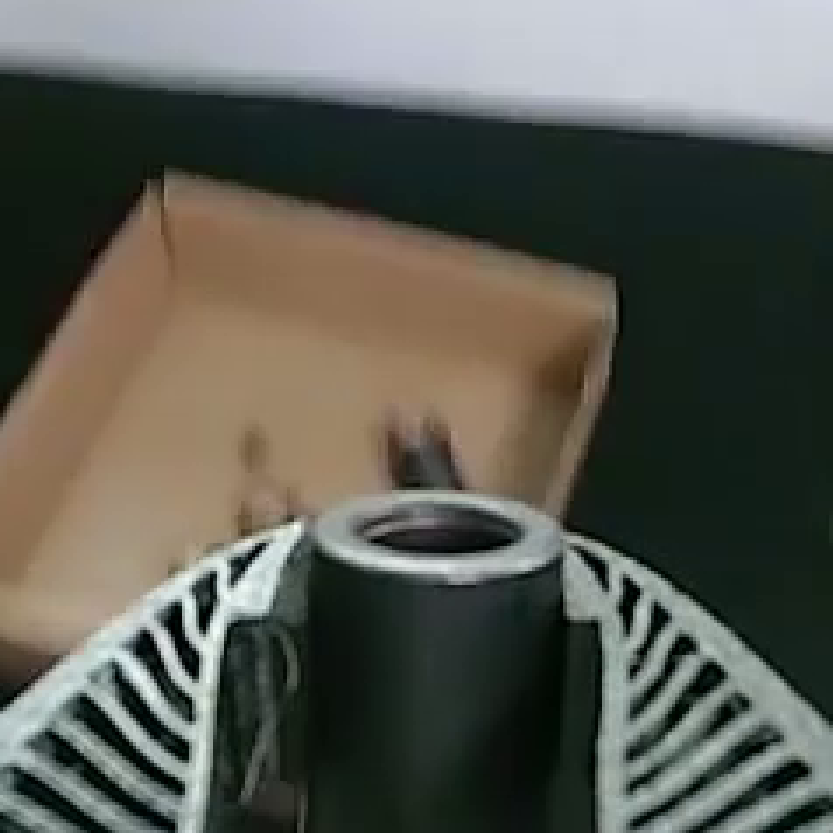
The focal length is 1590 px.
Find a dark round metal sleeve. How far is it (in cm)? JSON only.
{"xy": [432, 610], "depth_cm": 11.7}
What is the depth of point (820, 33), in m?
0.565
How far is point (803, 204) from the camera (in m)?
0.572
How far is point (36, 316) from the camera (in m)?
0.548
